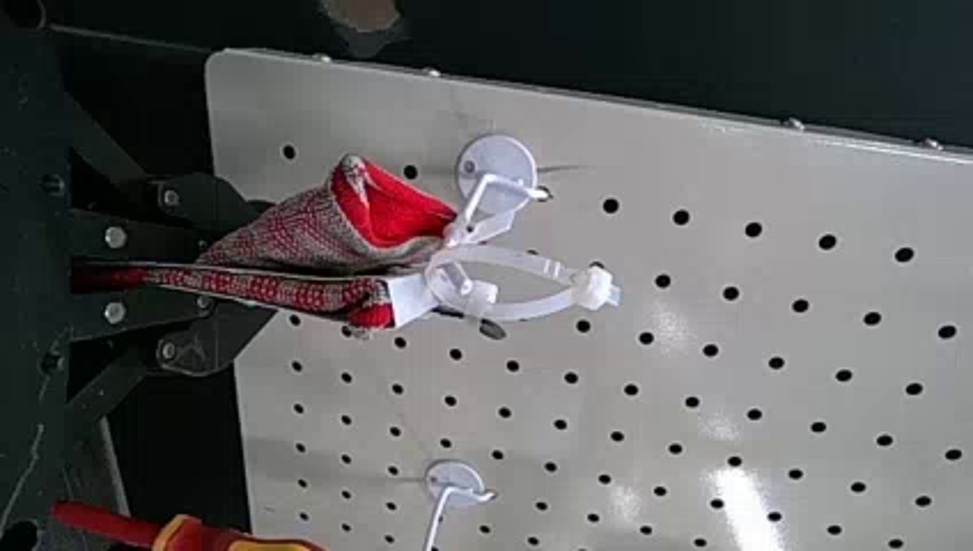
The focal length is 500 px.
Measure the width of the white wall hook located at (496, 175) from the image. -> 33 millimetres
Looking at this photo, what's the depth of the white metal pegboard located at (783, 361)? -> 219 millimetres
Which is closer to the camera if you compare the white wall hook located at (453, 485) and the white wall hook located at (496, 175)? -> The white wall hook located at (496, 175)
